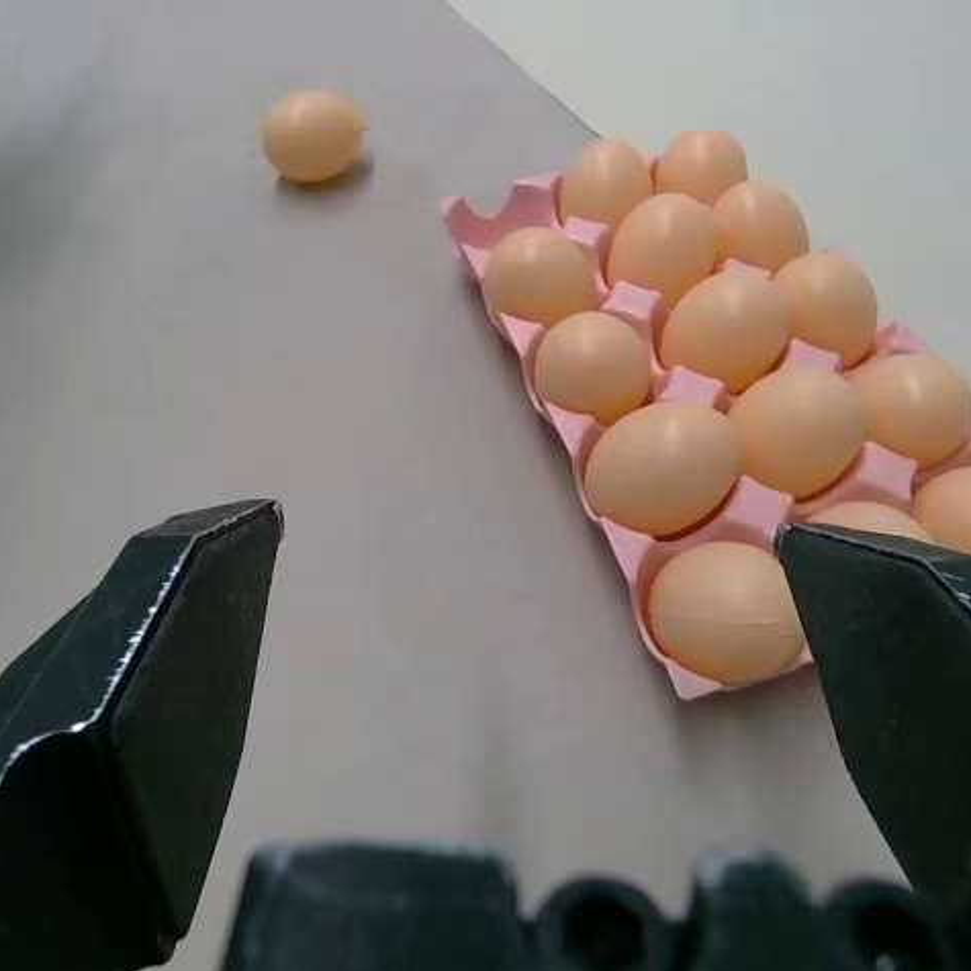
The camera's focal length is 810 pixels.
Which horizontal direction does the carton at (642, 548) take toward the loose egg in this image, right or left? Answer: left
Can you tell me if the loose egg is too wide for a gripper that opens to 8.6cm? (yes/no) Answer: No.
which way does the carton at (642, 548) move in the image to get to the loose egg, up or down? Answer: up
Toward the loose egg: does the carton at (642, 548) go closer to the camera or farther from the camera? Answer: farther
